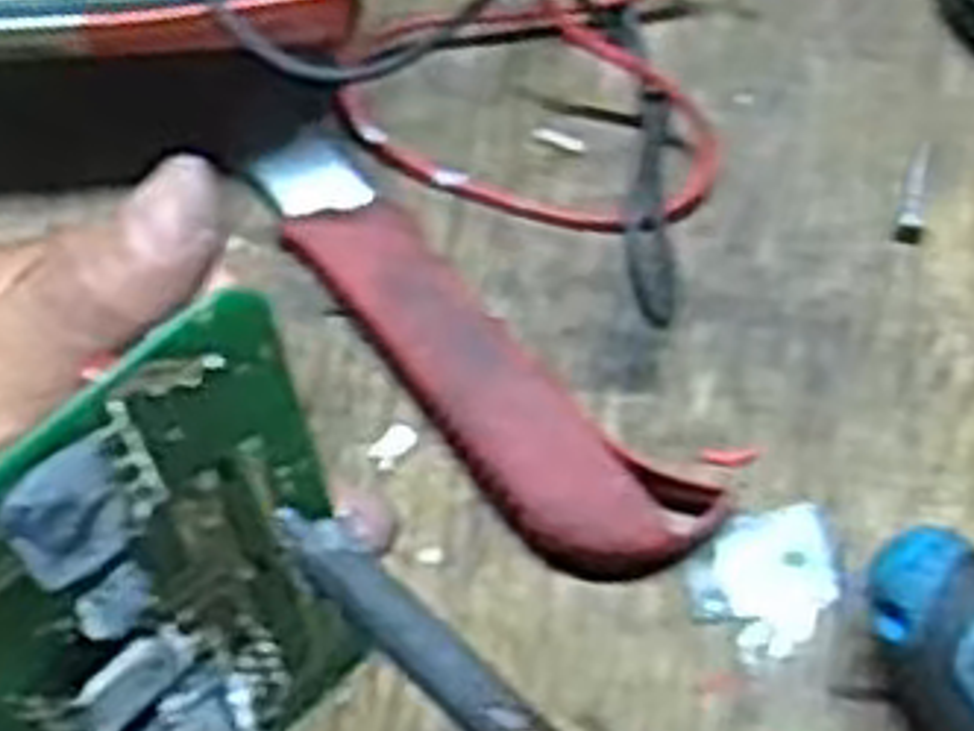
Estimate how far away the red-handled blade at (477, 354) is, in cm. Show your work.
Endpoints: (247, 169), (680, 563)
True span ≈ 13.8 cm
Apparent span = √((680 - 247)² + (563 - 169)²) = 585 px
Focal length ≈ 1980 px
Distance = focal length · true span / apparent span = 1980 · 13.8 / 585 = 46.7 cm
